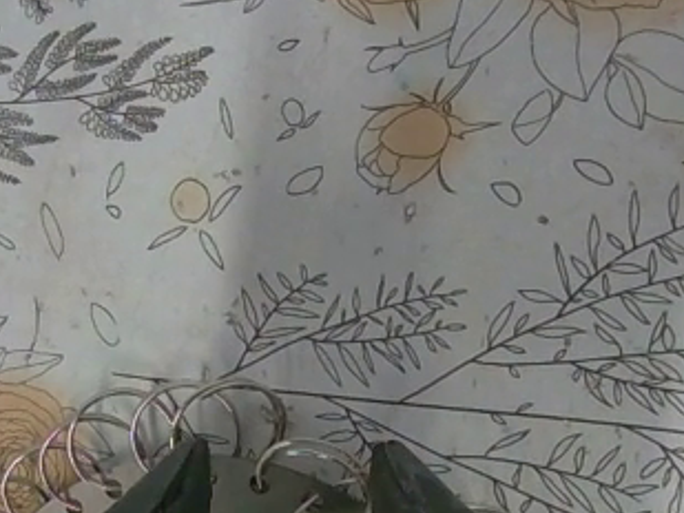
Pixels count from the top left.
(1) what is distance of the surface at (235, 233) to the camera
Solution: Looks like 7.1 in.
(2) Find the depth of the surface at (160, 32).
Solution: Roughly 7.4 in from the viewpoint.
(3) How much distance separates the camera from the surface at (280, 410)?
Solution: Estimated at 6.9 in.
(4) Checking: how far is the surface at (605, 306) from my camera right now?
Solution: 6.2 in, roughly.
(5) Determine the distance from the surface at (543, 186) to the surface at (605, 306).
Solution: roughly 1.0 in
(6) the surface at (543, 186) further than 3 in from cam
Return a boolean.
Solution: true
